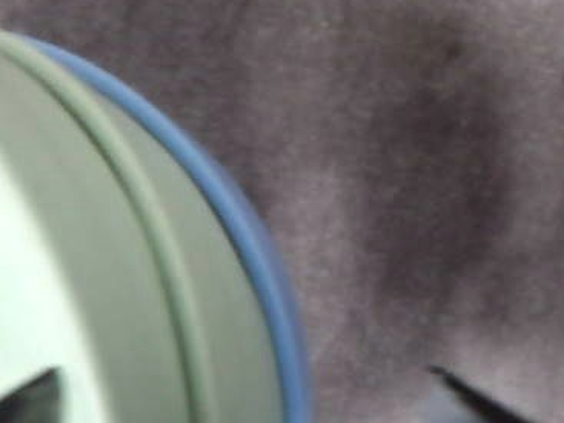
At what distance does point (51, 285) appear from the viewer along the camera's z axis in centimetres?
8.4

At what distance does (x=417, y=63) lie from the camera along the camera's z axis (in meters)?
0.151

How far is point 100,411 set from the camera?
0.273ft

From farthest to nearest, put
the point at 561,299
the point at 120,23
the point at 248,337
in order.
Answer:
1. the point at 120,23
2. the point at 561,299
3. the point at 248,337

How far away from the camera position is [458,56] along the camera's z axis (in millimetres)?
149

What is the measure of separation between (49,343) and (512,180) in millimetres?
110

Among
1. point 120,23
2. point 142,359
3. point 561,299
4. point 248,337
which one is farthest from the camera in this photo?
point 120,23

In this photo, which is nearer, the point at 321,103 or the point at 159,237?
the point at 159,237

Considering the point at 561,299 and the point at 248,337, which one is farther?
the point at 561,299

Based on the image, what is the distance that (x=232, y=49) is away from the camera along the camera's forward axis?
0.534 ft

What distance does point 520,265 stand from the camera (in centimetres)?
14.8

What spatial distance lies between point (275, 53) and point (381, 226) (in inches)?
1.82

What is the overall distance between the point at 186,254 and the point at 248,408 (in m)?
0.028

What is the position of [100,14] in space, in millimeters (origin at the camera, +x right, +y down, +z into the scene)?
(-45, -48, 172)

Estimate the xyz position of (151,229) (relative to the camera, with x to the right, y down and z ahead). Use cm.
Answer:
(-2.0, 0.3, 10.7)

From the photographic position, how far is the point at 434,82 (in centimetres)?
15.1

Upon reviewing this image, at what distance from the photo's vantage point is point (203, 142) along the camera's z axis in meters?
0.166

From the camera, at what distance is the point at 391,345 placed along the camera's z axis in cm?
15.6

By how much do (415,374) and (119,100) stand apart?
0.299 ft

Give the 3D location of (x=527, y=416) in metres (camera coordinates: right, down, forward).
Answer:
(0.052, 0.044, 0.149)

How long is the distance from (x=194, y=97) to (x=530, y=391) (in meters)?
0.100

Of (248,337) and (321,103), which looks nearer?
(248,337)

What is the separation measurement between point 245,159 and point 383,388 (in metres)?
0.062
